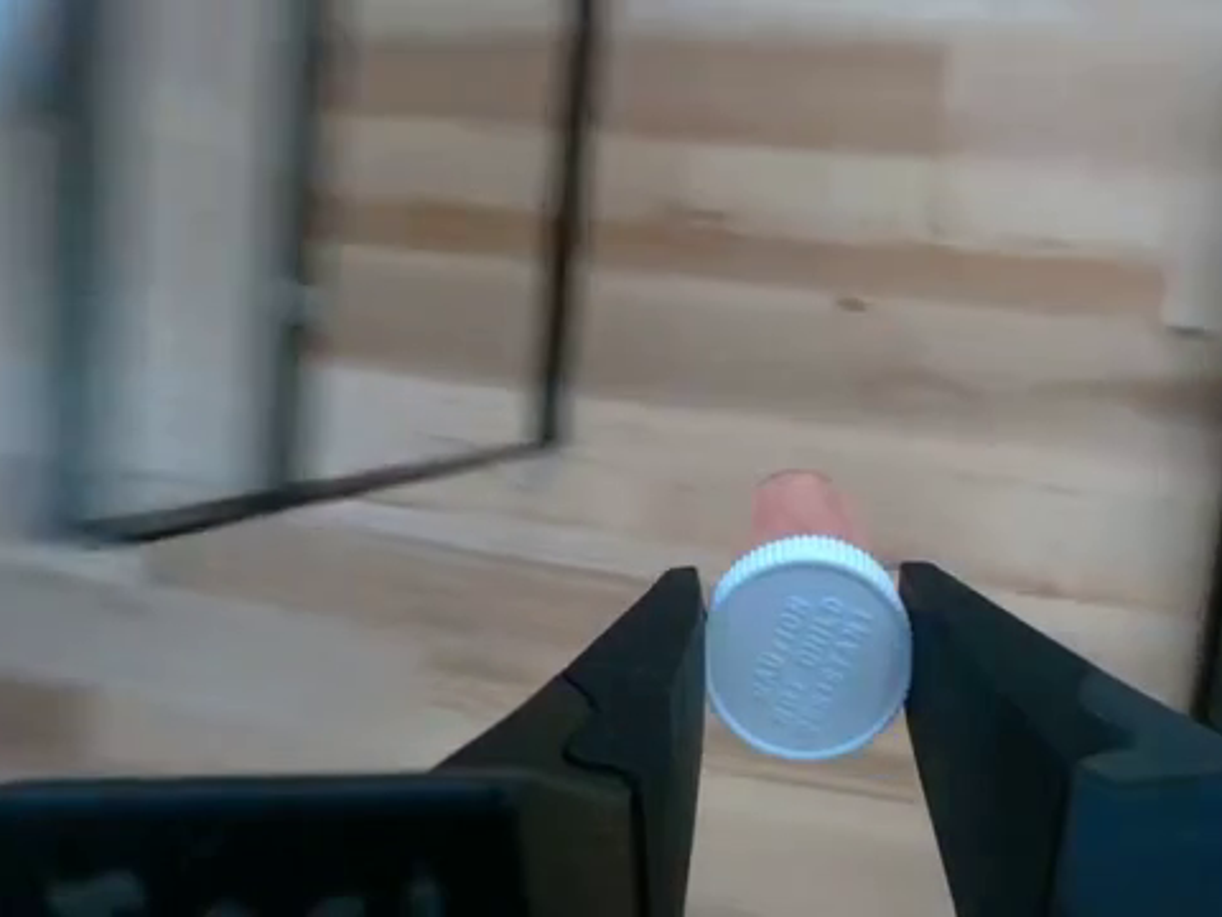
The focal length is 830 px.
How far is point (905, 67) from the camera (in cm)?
26.5
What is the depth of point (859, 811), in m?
0.285
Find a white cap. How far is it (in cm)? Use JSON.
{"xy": [808, 645], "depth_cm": 9.7}
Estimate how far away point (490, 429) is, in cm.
29.2
